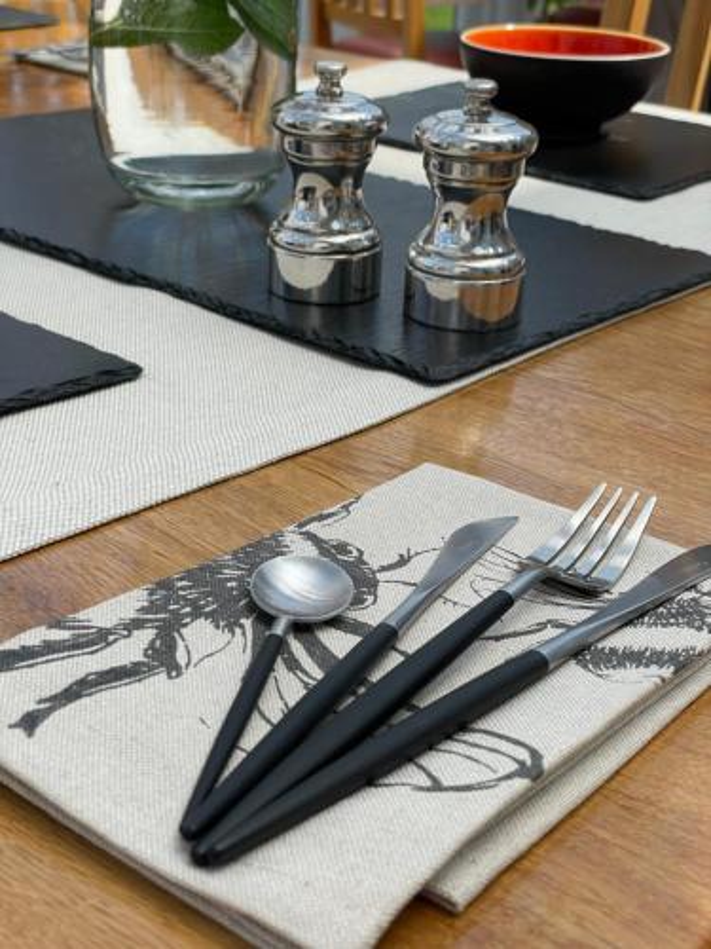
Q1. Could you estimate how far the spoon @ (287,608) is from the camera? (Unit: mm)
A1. 663 mm

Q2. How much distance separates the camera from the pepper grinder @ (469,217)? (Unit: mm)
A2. 911 mm

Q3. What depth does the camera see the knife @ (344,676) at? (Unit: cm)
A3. 62 cm

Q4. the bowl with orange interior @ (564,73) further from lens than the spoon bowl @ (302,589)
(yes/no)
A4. Yes

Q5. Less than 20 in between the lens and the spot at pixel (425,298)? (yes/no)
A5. No

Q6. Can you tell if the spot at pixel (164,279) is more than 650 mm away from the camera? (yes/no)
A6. Yes

